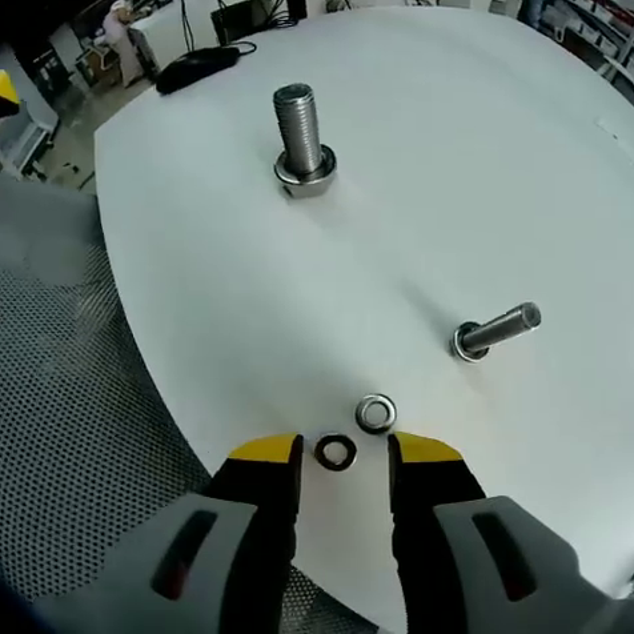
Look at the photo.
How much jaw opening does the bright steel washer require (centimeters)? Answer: Approximately 2.0 cm
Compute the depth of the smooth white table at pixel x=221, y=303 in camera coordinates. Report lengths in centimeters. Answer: Approximately 14.4 cm
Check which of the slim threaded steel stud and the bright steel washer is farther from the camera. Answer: The bright steel washer
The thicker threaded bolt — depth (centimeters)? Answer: Approximately 11.7 cm
